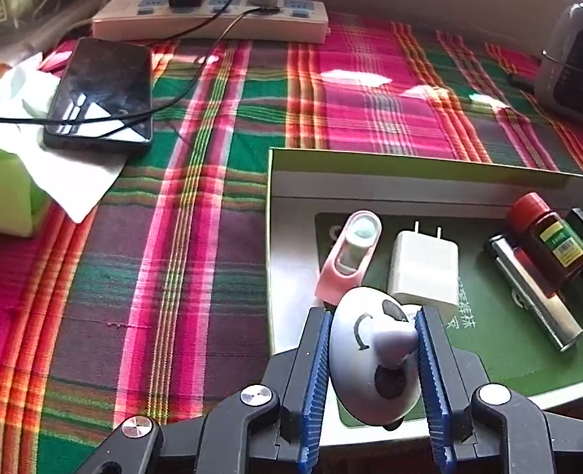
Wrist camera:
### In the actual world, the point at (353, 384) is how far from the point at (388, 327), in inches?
~0.8 inches

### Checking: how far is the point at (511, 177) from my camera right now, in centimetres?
~21.7 centimetres

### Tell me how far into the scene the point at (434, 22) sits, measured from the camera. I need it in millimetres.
~475 millimetres

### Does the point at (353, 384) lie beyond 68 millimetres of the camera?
Yep

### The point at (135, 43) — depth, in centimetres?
~34.7 centimetres

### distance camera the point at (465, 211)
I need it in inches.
~9.1 inches

